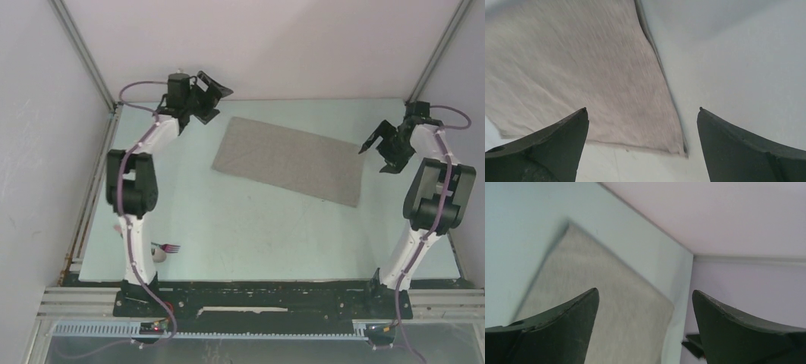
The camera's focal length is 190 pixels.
Say which is more distant from the camera: the spot at pixel <629, 109> or the spot at pixel <590, 145>.
I'd go with the spot at pixel <590, 145>.
Which sits in front relative to the camera, the napkin at <566, 64> or the spot at pixel <526, 170>?
It looks like the spot at pixel <526, 170> is nearer.
Depth to the spot at pixel <614, 156>, please.
It's roughly 0.345 metres from the lens.
Can you tell how far the spot at pixel <674, 26> is from the camera?
Depth: 0.173 metres.
As seen in the photo, which lies farther from the camera: the spot at pixel <612, 86> or the spot at pixel <763, 136>?
The spot at pixel <612, 86> lies farther out.
